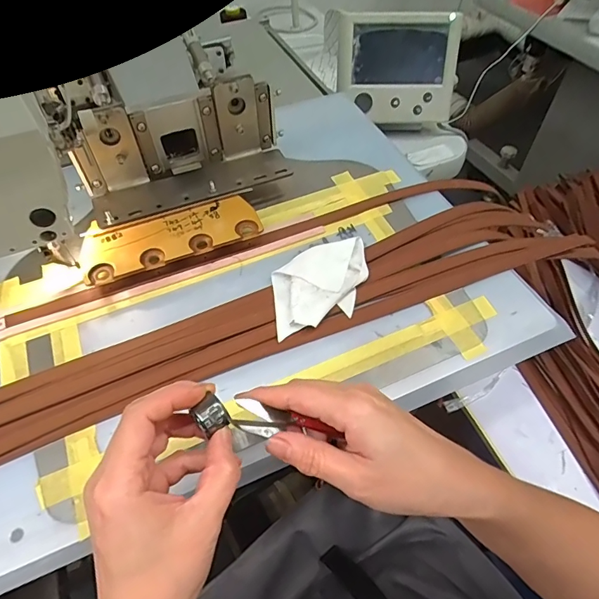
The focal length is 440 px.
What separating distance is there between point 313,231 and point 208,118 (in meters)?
0.166

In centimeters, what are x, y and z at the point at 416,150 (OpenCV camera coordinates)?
(21.6, -27.6, 80.7)

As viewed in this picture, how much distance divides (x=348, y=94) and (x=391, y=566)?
0.680m

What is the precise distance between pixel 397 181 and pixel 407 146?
32.0 centimetres

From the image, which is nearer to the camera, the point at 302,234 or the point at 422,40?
the point at 302,234

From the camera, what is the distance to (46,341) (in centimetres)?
41.2

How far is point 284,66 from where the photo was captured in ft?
2.350

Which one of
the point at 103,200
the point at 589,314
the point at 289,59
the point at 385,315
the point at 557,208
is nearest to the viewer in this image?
the point at 385,315

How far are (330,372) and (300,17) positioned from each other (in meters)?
1.032

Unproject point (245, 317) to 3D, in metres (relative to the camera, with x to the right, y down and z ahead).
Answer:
(-0.052, 0.018, 0.422)

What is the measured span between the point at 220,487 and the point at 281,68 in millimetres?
677

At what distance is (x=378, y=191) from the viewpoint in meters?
0.525

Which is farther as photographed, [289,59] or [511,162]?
[511,162]

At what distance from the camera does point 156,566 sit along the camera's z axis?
0.211 metres

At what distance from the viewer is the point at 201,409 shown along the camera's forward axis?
25.5 cm

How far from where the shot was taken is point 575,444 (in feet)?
2.243

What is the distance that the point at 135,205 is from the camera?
46.0cm

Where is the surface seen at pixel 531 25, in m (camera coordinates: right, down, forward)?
(0.656, -0.776, 1.227)

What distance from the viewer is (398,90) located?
29.16 inches

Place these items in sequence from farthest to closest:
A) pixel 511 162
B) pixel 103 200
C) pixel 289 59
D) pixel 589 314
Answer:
pixel 511 162, pixel 589 314, pixel 289 59, pixel 103 200

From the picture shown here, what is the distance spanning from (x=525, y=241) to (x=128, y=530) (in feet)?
1.537

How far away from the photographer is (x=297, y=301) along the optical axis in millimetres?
415

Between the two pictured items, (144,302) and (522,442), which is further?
(522,442)
